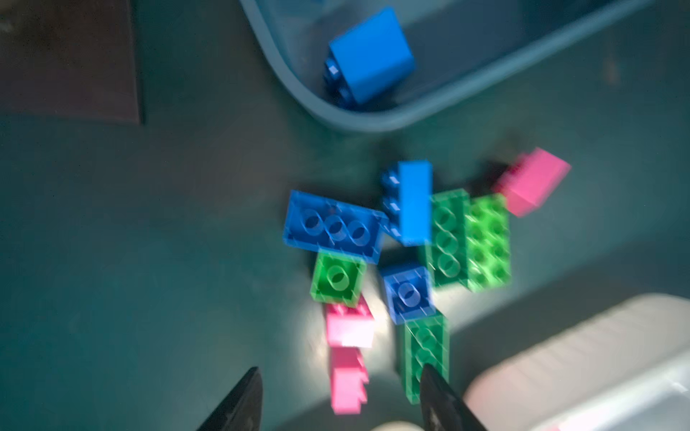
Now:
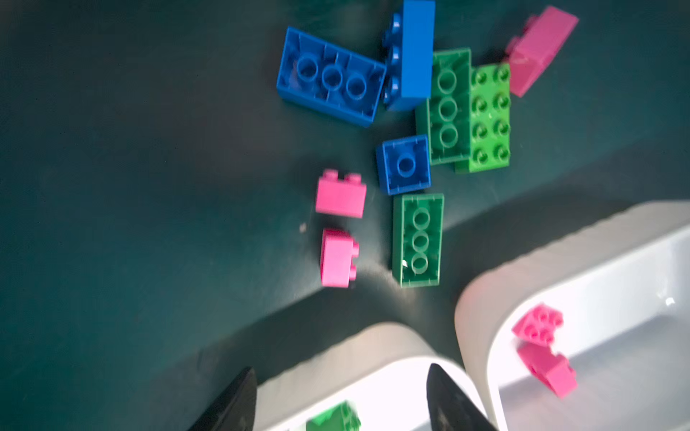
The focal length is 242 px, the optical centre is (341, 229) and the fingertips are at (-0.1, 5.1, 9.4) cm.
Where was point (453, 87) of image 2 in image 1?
[449, 222]
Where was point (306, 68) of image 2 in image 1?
[309, 219]
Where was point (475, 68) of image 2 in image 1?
[470, 202]
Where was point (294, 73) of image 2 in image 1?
[299, 227]
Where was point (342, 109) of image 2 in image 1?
[345, 253]
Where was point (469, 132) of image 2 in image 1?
[467, 259]
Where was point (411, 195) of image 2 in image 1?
[415, 322]
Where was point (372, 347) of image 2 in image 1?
out of view
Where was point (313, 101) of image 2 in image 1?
[318, 248]
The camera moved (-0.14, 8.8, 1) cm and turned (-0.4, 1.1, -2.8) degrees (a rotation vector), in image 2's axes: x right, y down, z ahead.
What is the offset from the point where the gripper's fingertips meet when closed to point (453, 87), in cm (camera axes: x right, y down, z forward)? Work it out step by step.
In image 1: (449, 222)
Lens distortion: small
Without the rotation = (449, 222) rotated by (0.4, -1.1, 2.8) degrees = (444, 226)
Shift in y = 226 - 87 = 139 px
Pixels from centre = 226 - 229 = -3 px
Depth = (focal length · move down - pixels from centre · move ahead) / shift = (242 · 8.8 - (-3) · 1) / 139 = (2129.6 - (-3)) / 139 = 2132.6 / 139 = 15.3 cm
Right of the camera ≈ 7.1 cm
Down from the camera ≈ -8.4 cm
Offset = (right, down, depth) - fingertips = (7.1, -8.4, 15.3) - (-0.1, 5.1, 9.4) = (7.2, -13.5, 5.9) cm
If I closed now, would that point be between the fingertips? no
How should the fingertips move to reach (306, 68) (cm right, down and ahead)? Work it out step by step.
In image 1: (309, 219)
Lens distortion: small
Without the rotation = (309, 219) rotated by (0.4, -1.1, 2.8) degrees = (305, 216)
Shift in y = 216 - 68 = 148 px
Pixels from centre = 216 - 229 = -13 px
Depth = (focal length · move down - pixels from centre · move ahead) / shift = (242 · 8.8 - (-13) · 1) / 148 = (2129.6 - (-13)) / 148 = 2142.6 / 148 = 14.5 cm
Right of the camera ≈ -2.1 cm
Down from the camera ≈ -9.0 cm
Offset = (right, down, depth) - fingertips = (-2.1, -9.0, 14.5) - (-0.1, 5.1, 9.4) = (-2.0, -14.1, 5.1) cm
If I closed now, would that point be between the fingertips? no
